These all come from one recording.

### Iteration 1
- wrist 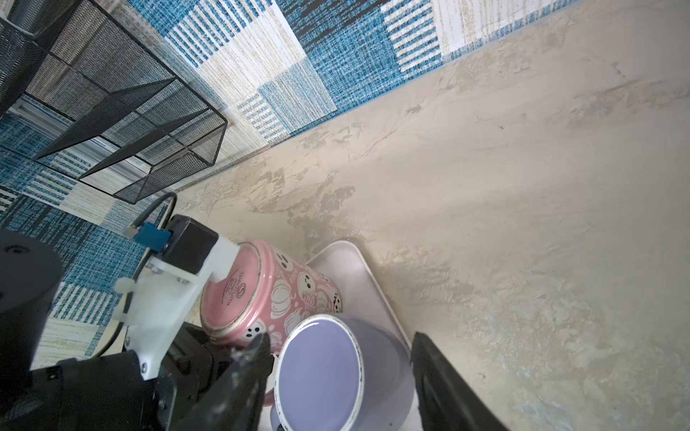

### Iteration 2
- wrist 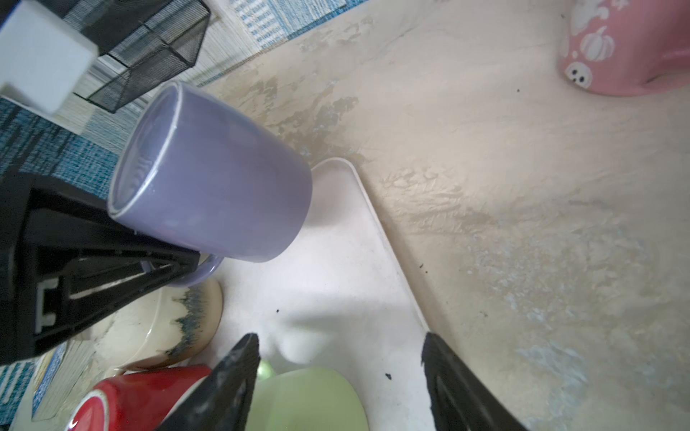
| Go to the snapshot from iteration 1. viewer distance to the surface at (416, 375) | 8.9 cm |
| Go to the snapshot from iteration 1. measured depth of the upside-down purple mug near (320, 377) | 16.5 cm |

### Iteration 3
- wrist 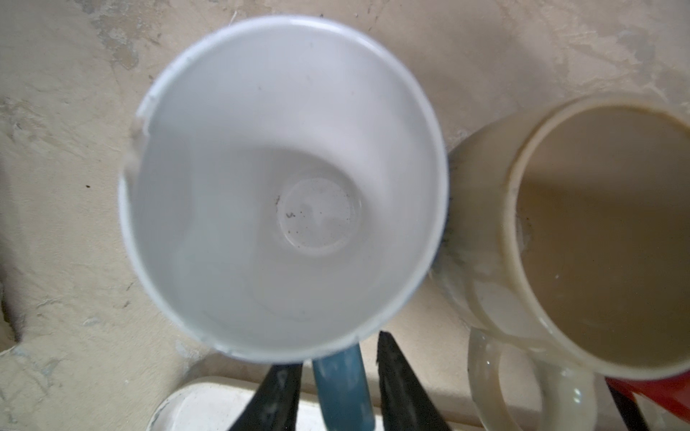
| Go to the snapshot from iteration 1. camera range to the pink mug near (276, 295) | 19.8 cm |
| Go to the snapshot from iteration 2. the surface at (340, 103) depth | 30.8 cm |
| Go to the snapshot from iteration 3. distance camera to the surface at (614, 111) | 8.2 cm |
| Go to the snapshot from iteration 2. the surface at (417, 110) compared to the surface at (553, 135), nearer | the surface at (553, 135) |
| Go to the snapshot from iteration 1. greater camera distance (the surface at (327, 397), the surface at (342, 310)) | the surface at (342, 310) |
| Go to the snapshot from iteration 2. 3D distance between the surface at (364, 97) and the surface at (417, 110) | 7.5 cm |
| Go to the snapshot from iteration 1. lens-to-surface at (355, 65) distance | 44.3 cm |
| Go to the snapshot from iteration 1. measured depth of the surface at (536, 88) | 28.7 cm |
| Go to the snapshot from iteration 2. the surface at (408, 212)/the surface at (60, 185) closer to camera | the surface at (60, 185) |
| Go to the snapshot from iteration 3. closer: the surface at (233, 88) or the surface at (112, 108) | the surface at (233, 88) |
